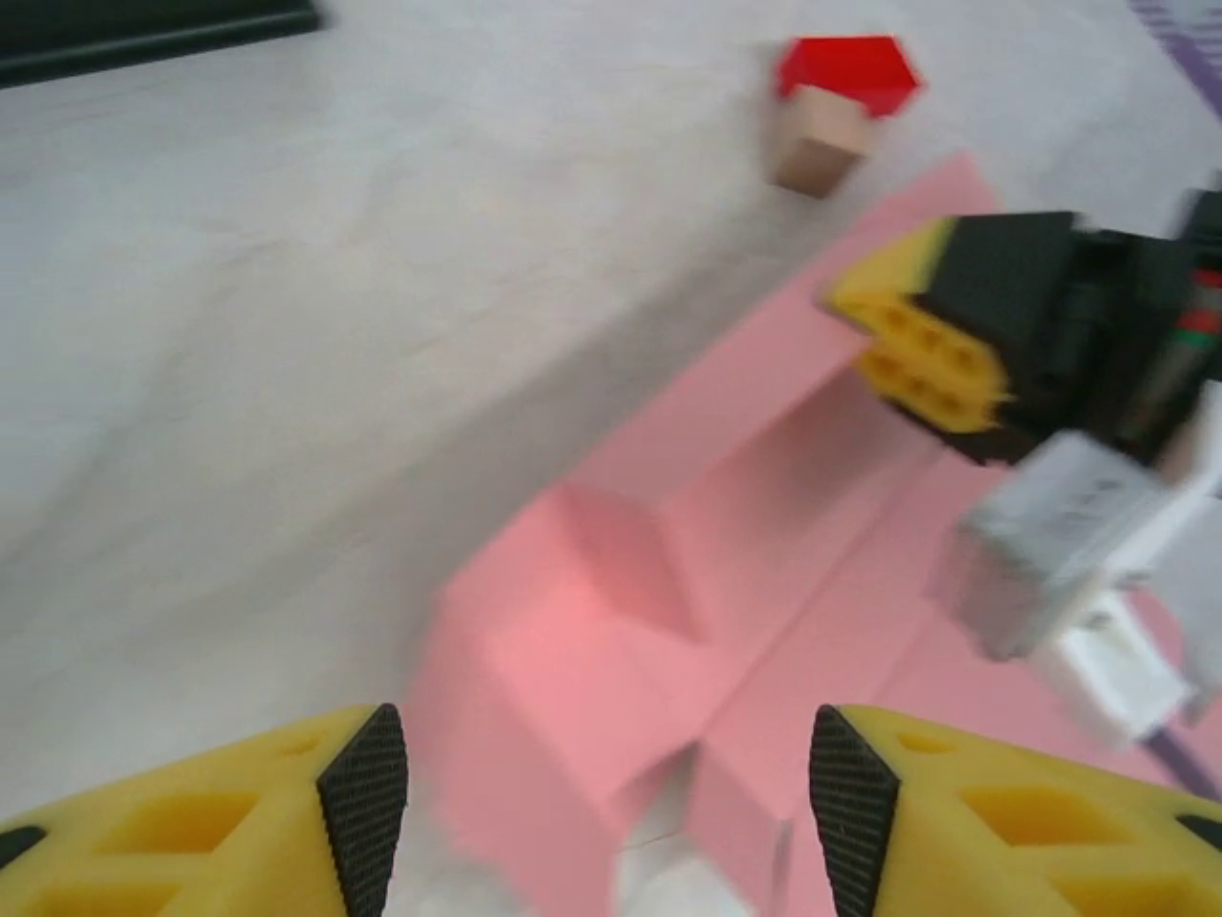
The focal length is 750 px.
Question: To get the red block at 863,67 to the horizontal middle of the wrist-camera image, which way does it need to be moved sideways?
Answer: left

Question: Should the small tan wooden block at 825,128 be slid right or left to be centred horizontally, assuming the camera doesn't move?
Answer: left

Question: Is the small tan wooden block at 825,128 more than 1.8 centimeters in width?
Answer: Yes.

